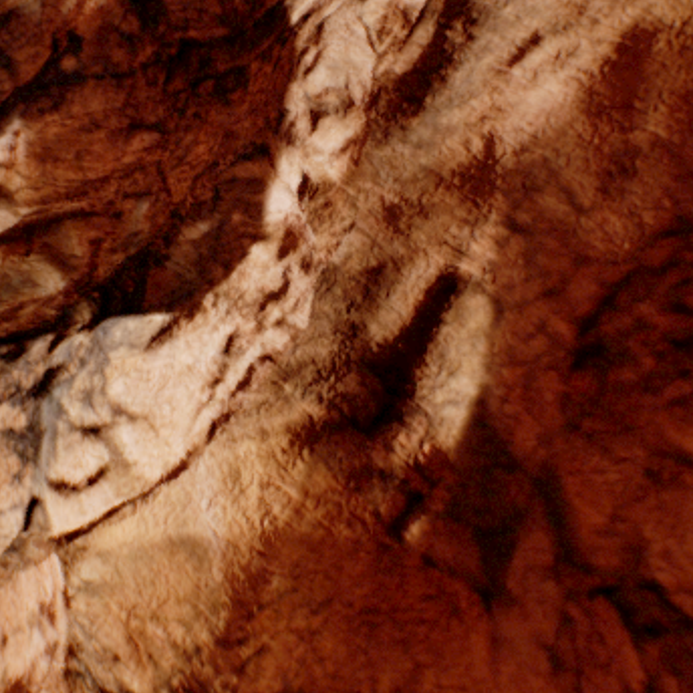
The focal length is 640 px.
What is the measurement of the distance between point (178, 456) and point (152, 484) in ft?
1.09

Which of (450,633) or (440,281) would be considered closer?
(450,633)

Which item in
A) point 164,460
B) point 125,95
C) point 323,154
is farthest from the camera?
point 125,95

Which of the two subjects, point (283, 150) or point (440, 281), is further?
point (283, 150)

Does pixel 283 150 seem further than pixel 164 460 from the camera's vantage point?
Yes

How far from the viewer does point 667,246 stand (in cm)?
561

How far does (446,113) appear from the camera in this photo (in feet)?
20.0

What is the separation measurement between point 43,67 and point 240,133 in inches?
112

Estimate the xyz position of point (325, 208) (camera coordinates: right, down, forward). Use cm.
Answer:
(-23, -148, 666)

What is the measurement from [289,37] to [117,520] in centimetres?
542

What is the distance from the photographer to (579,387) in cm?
590

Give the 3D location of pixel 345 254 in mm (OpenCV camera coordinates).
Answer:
(-22, -976, 6586)

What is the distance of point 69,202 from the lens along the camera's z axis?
25.7ft

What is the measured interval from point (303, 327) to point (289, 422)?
1017 mm

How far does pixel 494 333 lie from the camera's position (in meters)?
5.95

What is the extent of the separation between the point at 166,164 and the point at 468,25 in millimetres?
3798

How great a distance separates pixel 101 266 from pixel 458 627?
18.2ft

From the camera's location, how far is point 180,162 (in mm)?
7458

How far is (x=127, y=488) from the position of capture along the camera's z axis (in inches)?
241

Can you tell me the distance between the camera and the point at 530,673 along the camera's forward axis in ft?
19.0

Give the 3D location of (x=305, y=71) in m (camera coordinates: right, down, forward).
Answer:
(-0.46, -3.07, 6.79)

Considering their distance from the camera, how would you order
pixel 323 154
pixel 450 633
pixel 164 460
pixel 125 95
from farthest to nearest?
pixel 125 95, pixel 323 154, pixel 164 460, pixel 450 633

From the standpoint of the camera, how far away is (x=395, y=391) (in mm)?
6188
